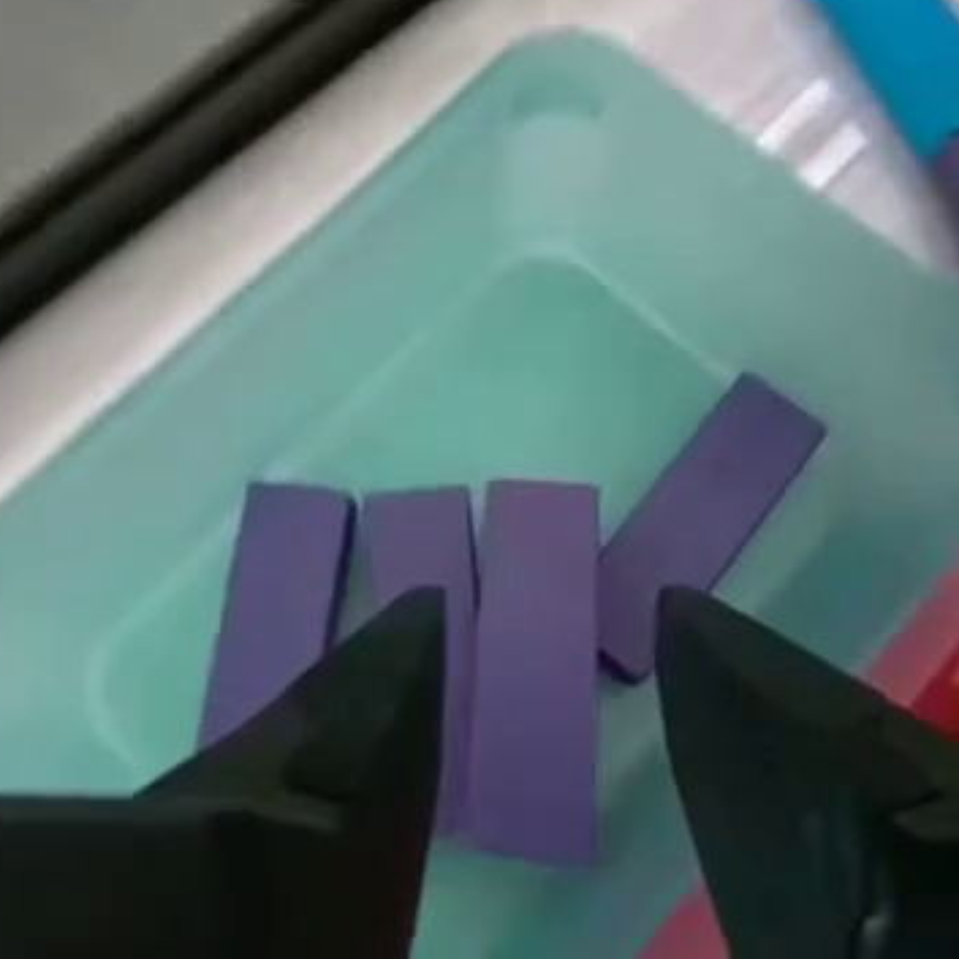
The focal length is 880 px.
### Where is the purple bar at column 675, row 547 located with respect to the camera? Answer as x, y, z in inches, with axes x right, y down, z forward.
[2.1, 0.6, 7.9]

